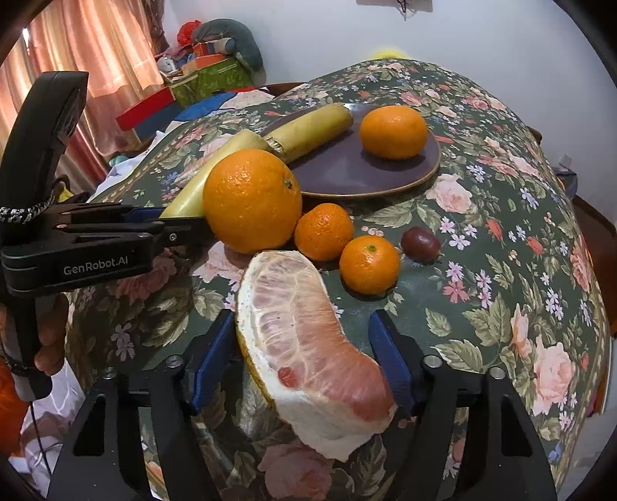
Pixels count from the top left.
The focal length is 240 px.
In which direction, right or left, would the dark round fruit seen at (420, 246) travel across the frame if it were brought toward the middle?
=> left
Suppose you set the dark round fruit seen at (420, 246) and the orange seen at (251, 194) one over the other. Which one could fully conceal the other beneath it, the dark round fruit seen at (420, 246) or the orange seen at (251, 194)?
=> the orange
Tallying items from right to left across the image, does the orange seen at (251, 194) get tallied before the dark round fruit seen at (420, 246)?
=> no
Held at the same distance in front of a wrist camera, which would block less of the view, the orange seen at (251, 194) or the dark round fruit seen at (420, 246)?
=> the dark round fruit
